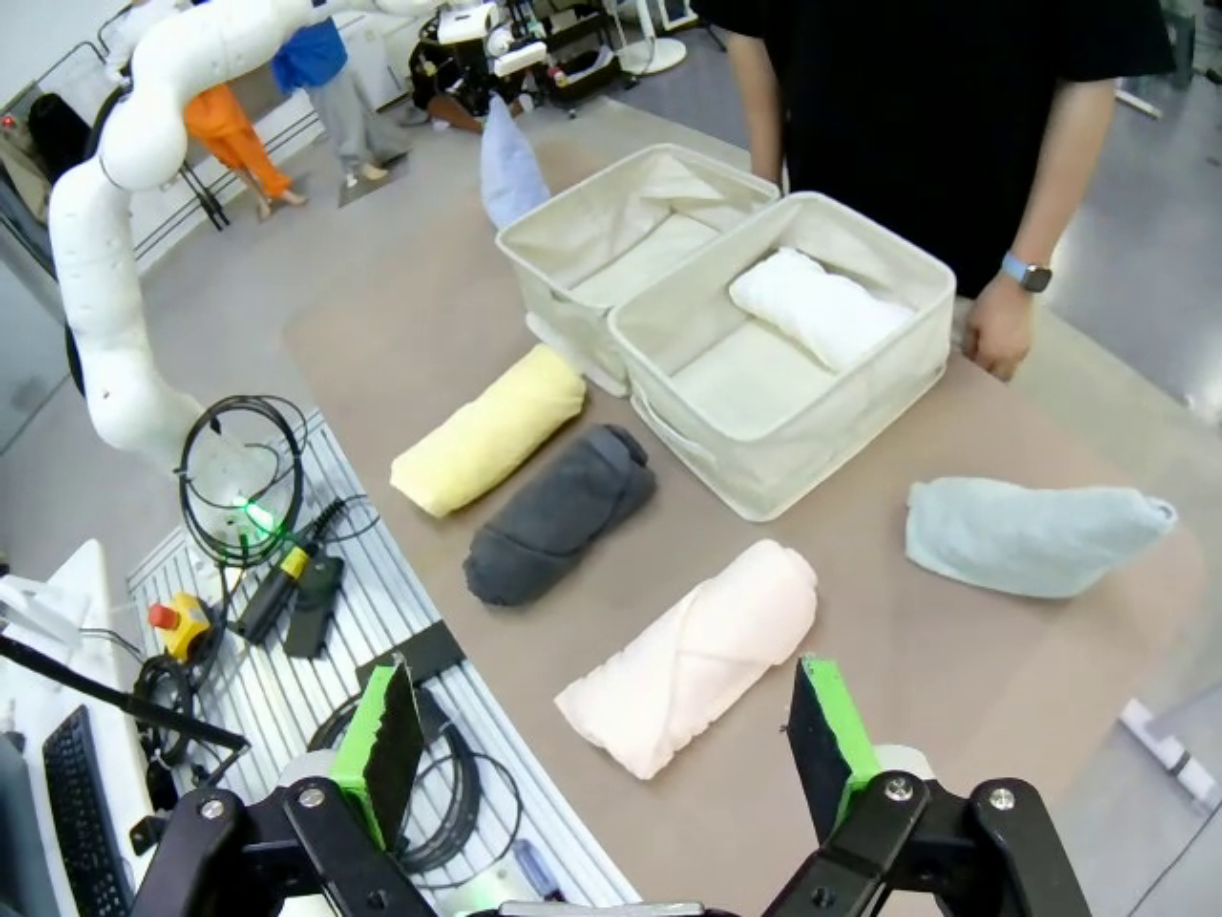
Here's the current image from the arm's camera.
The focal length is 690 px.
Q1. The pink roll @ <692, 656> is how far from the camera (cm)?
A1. Looks like 51.4 centimeters.

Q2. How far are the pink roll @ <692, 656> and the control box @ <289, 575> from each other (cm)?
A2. Estimated: 66.4 centimeters.

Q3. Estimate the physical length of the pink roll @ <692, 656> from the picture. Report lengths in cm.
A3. 22.0 centimeters, roughly.

